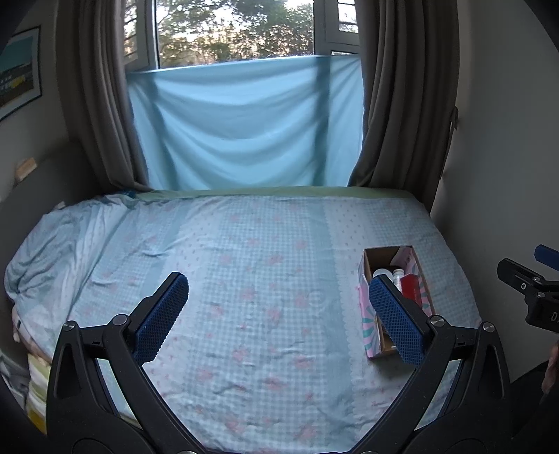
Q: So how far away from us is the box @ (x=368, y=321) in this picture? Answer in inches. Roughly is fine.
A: 19
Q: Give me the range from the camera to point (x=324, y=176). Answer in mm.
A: 1174
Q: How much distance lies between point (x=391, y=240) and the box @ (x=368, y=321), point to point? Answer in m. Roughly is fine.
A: 0.35
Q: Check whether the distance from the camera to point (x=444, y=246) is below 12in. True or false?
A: False
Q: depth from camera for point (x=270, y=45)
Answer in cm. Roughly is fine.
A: 84
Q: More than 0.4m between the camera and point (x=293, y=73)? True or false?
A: True
